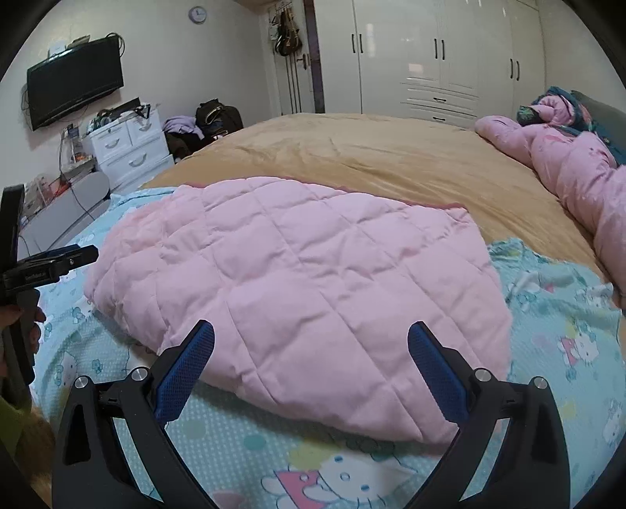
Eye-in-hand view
### Nearer to camera: the spot at (367, 429), or the spot at (434, 294)?
the spot at (367, 429)

### Nearer to camera: the spot at (403, 329), or the spot at (457, 162)?
the spot at (403, 329)

### Nearer to camera: the spot at (404, 300), or the spot at (452, 385)?
the spot at (452, 385)

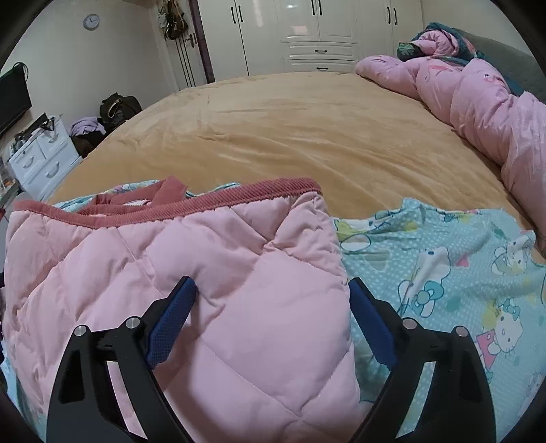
### Nearer to camera: the spot at (341, 51), or the spot at (324, 178)?
the spot at (324, 178)

### Nearer to camera: the spot at (196, 393), or the spot at (228, 179)?
the spot at (196, 393)

### Nearer to camera: the spot at (387, 165), or the spot at (241, 220)?
the spot at (241, 220)

